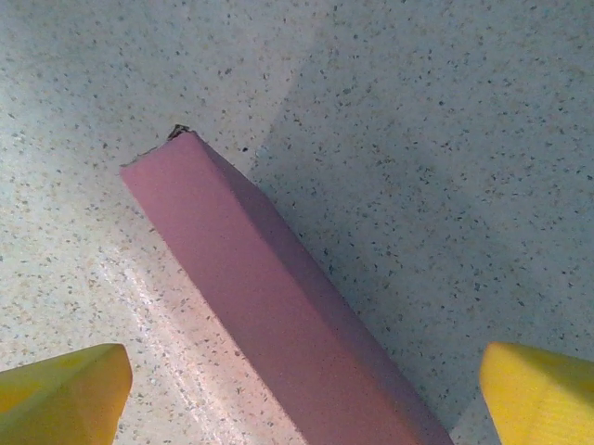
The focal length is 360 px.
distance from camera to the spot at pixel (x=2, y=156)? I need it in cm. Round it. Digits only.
27
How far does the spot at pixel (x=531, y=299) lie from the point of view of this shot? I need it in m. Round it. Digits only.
0.23
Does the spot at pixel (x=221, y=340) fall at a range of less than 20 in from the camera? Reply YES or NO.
YES
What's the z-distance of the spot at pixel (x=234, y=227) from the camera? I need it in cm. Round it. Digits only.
12
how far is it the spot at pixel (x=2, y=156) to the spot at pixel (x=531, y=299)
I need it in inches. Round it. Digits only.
15
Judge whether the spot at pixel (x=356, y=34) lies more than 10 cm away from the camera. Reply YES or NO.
YES
